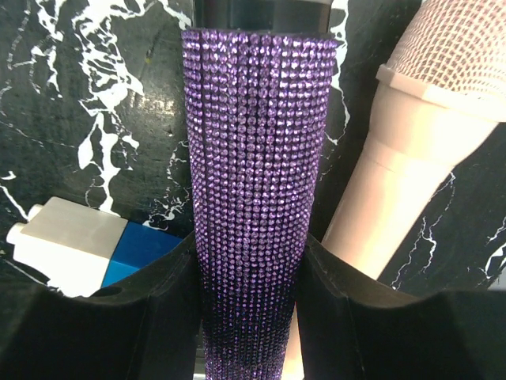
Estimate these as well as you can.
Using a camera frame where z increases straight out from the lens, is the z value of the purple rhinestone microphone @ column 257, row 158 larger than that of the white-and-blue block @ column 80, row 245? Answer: no
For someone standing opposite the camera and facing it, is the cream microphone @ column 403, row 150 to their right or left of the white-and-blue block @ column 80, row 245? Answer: left
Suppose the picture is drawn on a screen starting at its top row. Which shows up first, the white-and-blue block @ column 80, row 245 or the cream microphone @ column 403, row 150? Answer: the cream microphone
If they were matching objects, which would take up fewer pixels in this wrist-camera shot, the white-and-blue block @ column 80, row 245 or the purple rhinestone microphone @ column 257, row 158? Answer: the white-and-blue block
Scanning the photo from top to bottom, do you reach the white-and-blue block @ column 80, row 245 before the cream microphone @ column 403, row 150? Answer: no
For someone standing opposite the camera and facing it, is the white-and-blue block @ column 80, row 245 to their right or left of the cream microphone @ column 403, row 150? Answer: right
